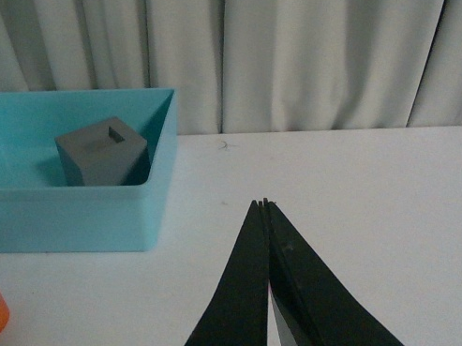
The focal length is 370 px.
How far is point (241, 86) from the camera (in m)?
0.60
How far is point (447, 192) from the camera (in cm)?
51.3
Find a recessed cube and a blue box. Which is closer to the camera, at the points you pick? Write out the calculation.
Recessed cube: at (106, 153), depth ≈ 46.3 cm
Blue box: at (16, 176), depth ≈ 56.5 cm
Comparison: 46.3 < 56.5
Closer to the camera: recessed cube
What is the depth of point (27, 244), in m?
0.43
